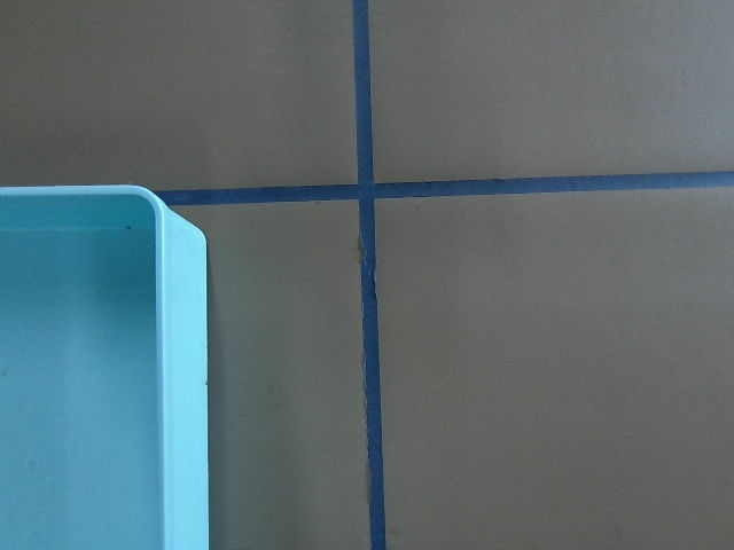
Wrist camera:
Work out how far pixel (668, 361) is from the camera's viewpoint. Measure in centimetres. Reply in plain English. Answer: The camera sees pixel (668, 361) at a depth of 35.9 cm.
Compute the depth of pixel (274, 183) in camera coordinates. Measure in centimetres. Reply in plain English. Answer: Pixel (274, 183) has a depth from the camera of 35.4 cm.
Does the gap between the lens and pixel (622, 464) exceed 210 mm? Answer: Yes
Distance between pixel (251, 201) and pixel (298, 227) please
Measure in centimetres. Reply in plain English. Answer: A string stretched from pixel (251, 201) to pixel (298, 227) would measure 3.6 cm.
